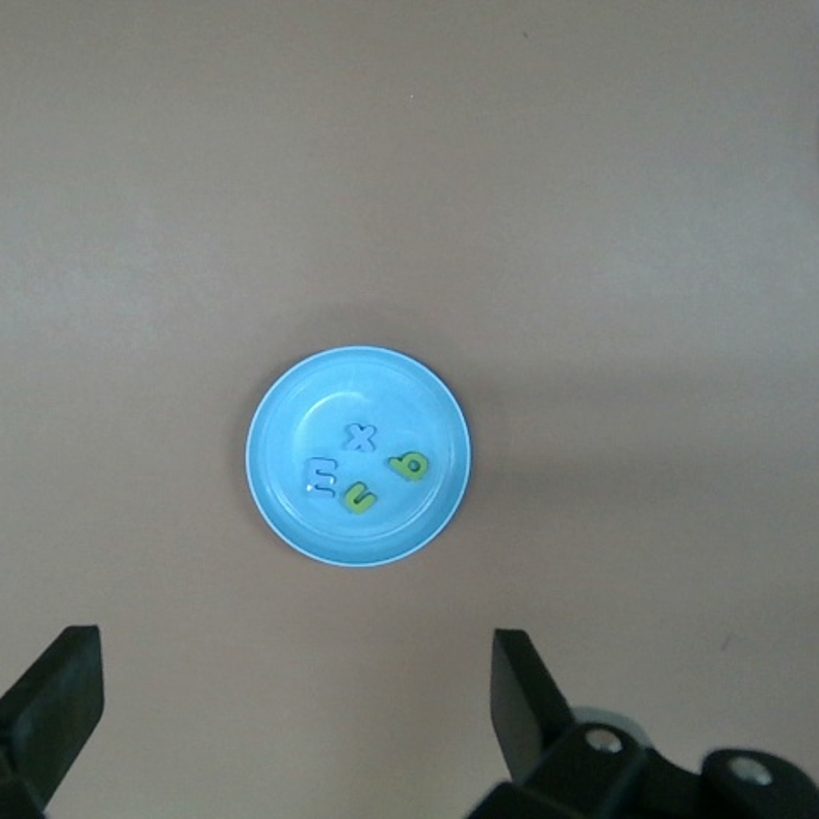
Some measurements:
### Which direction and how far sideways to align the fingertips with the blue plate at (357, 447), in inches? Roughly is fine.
right 1 in

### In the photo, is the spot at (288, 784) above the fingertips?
no

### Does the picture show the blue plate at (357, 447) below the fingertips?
no

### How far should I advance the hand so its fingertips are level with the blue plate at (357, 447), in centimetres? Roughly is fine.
45 cm

